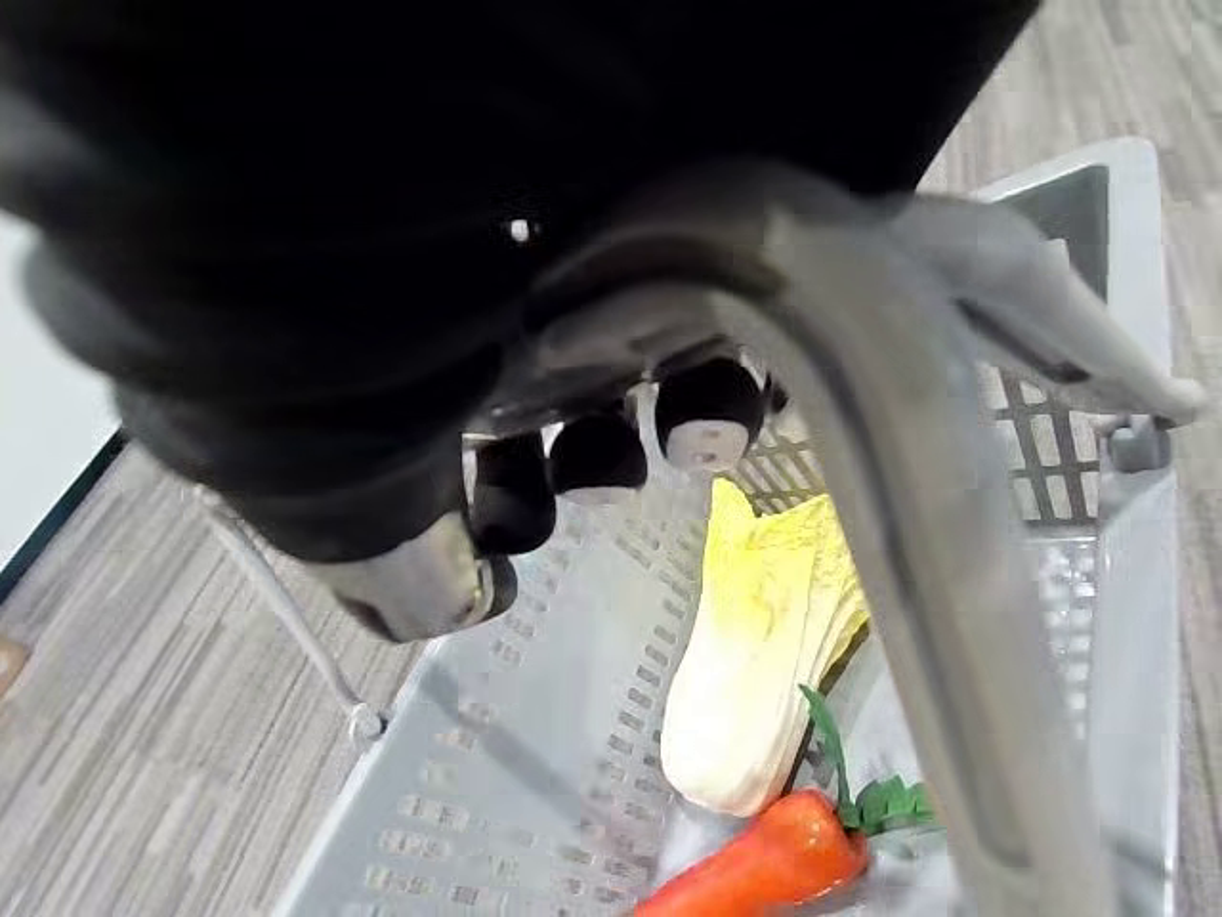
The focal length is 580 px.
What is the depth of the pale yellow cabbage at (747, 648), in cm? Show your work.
Real span ≈ 7.9 cm
Edge pixels: (691, 636), (831, 666)
Apparent span = √((831 − 691)² + (666 − 636)²) = 143 px
Depth = focal length × real span / apparent span = 580 × 7.9 / 143 = 32.0 cm
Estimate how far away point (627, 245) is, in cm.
6.2
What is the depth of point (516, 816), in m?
0.27
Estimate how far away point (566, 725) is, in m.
0.30
